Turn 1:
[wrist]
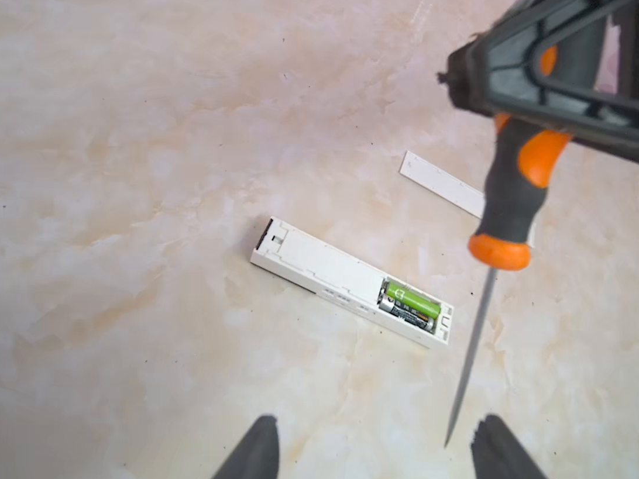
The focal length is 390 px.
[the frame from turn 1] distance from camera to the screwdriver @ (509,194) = 4.6 inches.
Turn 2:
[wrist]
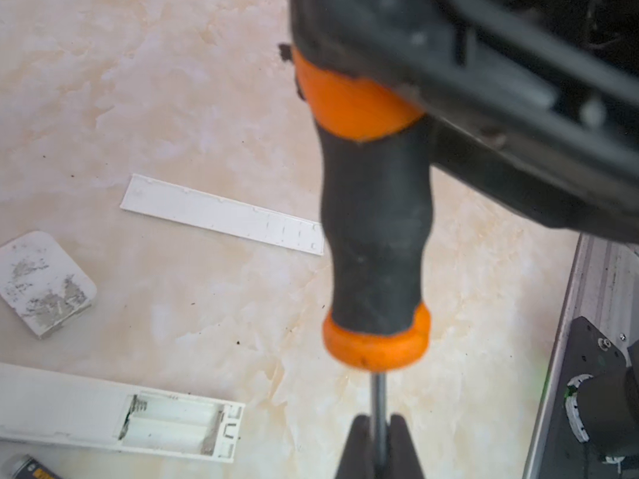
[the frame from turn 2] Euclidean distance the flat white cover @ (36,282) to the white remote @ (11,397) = 2.5 inches.
